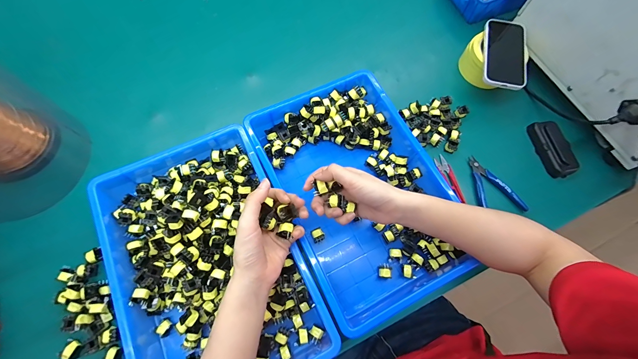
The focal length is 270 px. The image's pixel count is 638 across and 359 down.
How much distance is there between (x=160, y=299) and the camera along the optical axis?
0.387 metres

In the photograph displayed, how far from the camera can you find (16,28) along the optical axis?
553 mm

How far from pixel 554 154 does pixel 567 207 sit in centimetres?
10.0

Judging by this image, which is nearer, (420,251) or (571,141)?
(420,251)

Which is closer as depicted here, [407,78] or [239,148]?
[239,148]

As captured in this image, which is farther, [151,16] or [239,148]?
[151,16]

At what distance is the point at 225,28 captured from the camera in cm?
59.3

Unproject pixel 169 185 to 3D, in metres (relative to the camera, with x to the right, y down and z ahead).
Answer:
(-0.223, 0.009, 0.408)

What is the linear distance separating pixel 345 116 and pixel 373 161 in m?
0.091

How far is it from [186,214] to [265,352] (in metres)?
0.218

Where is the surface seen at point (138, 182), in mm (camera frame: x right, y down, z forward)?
(-297, 4, 452)

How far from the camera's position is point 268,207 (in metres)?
0.335

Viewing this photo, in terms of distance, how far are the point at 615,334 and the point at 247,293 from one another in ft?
1.087

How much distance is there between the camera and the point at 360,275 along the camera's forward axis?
0.428 m

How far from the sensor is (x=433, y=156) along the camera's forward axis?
1.651 feet

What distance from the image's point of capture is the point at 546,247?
1.097 ft

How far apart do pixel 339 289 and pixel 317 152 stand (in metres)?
0.236

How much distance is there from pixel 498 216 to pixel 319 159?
11.24 inches

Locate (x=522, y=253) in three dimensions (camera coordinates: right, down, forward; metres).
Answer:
(0.249, 0.090, 0.332)

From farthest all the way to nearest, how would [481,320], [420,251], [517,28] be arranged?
1. [481,320]
2. [517,28]
3. [420,251]

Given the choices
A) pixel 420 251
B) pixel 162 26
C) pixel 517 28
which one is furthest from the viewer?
pixel 162 26

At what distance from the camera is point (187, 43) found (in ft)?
1.856

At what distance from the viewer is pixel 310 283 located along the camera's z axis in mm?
369
